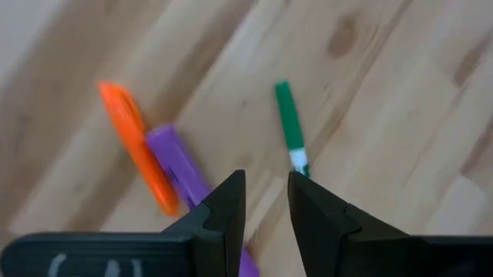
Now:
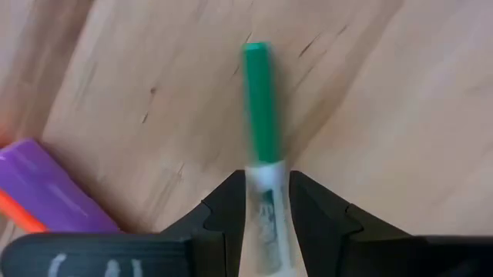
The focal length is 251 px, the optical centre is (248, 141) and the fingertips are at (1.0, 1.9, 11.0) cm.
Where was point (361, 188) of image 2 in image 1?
[357, 177]
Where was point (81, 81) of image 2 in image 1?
[203, 95]
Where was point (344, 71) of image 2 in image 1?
[344, 101]
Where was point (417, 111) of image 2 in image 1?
[386, 127]
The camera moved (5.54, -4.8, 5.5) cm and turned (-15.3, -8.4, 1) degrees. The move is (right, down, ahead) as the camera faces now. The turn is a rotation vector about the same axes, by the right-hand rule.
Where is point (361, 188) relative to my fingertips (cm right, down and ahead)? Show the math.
Same point in image 1: (357, 177)
Lens distortion: small
Corrected for the turn = (357, 177) rotated by (15.3, 8.4, -1) degrees = (404, 107)
Disparity in y = 107 - 188 = -81 px
Pixels from centre = 107 - 141 = -34 px
Depth = (focal length · move down - pixels from centre · move ahead) / disparity = (251 · (-4.8) - (-34) · 5.5) / (-81) = (-1204.8 - (-187)) / (-81) = -1017.8 / (-81) = 12.6 cm
Right of the camera = (x - centre x) · depth / focal length = (361 - 248) · 12.6 / 251 = 5.7 cm
Down from the camera = (y - centre y) · depth / focal length = (188 - 141) · 12.6 / 251 = 2.4 cm
Offset = (right, down, depth) - fingertips = (5.7, 2.4, 12.6) - (1.0, 1.9, 11.0) = (4.7, 0.5, 1.6) cm
Would the fingertips close on that exact spot? maybe
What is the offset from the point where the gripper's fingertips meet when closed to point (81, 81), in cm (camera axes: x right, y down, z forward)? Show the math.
Same point in image 1: (203, 95)
Lens distortion: small
Corrected for the turn = (203, 95) rotated by (15.3, 8.4, -1) degrees = (237, 22)
Disparity in x = 237 - 81 = 156 px
Pixels from centre = 237 - 248 = -11 px
Depth = (focal length · move right - pixels from centre · move ahead) / disparity = (251 · 5.54 - (-11) · 5.5) / 156 = (1390.54 - (-60.5)) / 156 = 1451.04 / 156 = 9.3 cm
Right of the camera = (x - centre x) · depth / focal length = (81 - 248) · 9.3 / 251 = -6.2 cm
Down from the camera = (y - centre y) · depth / focal length = (81 - 141) · 9.3 / 251 = -2.2 cm
Offset = (right, down, depth) - fingertips = (-6.2, -2.2, 9.3) - (1.0, 1.9, 11.0) = (-7.2, -4.1, -1.7) cm
Would the fingertips close on that exact spot? no
